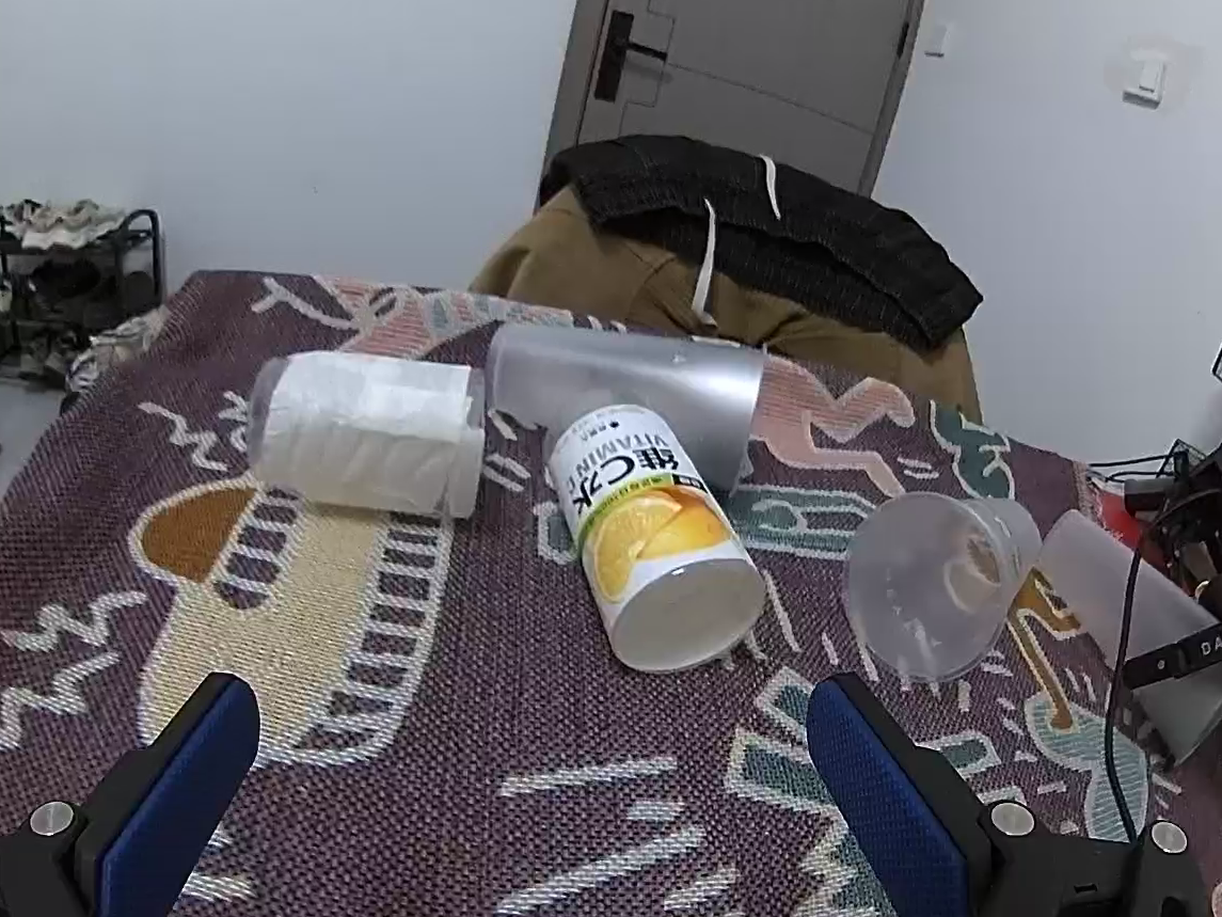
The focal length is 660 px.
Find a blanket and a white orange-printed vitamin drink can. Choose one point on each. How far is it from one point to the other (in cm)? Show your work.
Blanket: at (508, 878), depth ≈ 17.5 cm
White orange-printed vitamin drink can: at (673, 579), depth ≈ 22.2 cm
Offset across the image ≈ 10.4 cm
Depth offset = 22.2 - 17.5 = 4.7 cm
Straight-line distance = √(offset across the image² + depth offset²) = √(10.4² + 4.7²) = 11.4 cm
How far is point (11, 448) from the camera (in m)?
1.31
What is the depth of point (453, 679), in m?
0.23
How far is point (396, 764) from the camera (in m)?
0.20
